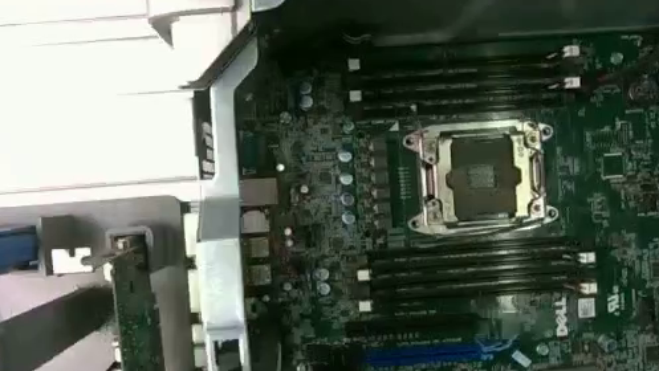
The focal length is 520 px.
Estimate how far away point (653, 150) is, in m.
0.358
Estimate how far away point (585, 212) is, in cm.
35.8
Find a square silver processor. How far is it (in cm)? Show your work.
Pixel: (483, 182)
Edge pixels: (420, 181), (543, 173)
Apparent span = √((543 − 420)² + (181 − 173)²) = 123 px
Physical span ≈ 8.4 cm
Depth = focal length × physical span / apparent span = 520 × 8.4 / 123 = 35.5 cm
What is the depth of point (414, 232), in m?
0.357
